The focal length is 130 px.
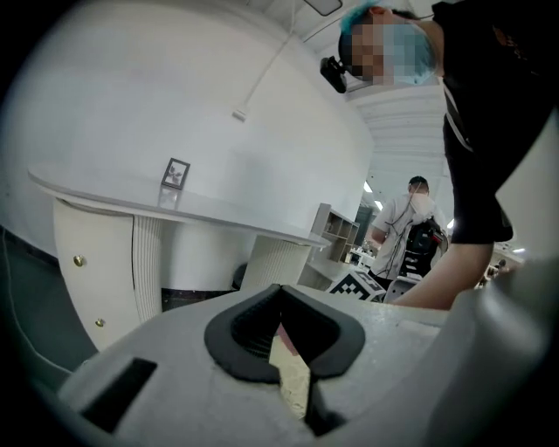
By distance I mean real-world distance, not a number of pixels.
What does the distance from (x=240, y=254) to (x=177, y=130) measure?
2.959ft

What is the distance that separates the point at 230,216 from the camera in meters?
0.370

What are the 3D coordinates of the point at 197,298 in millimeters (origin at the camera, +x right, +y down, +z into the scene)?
(-617, 592, 833)

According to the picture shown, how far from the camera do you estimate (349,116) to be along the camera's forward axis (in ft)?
4.349

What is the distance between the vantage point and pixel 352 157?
1515 millimetres

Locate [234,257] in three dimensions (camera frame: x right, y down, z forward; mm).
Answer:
(-327, 270, 936)

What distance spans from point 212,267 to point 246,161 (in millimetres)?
767

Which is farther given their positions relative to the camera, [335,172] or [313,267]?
[335,172]

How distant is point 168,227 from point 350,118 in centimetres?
222.2

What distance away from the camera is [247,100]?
682 mm

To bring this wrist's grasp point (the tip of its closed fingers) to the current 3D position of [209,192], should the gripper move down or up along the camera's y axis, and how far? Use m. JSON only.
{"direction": "up", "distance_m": 0.223}

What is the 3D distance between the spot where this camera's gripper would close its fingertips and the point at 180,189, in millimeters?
763

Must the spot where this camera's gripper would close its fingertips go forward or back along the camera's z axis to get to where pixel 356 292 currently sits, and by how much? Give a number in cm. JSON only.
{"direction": "forward", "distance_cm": 7.1}

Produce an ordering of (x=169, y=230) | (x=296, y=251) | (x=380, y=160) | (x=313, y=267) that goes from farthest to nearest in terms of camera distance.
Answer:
(x=380, y=160), (x=313, y=267), (x=169, y=230), (x=296, y=251)

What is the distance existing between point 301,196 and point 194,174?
2.779 ft

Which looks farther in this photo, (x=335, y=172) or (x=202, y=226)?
(x=335, y=172)

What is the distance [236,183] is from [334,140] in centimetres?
117.4

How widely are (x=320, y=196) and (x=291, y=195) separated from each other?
38.3 centimetres

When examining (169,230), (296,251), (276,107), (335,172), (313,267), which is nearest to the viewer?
(296,251)

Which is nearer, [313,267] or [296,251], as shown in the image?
[296,251]

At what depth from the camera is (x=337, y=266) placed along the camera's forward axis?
1.444 metres

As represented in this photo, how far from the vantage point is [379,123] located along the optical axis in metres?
1.452

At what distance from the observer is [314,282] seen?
1175 millimetres

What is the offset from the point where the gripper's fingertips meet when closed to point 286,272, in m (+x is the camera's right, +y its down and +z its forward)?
(0.030, 0.181, 0.461)

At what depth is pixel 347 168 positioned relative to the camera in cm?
149.0

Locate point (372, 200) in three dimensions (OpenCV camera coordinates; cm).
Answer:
(324.2, -71.4, 396.9)

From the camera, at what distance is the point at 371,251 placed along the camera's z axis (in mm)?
3343
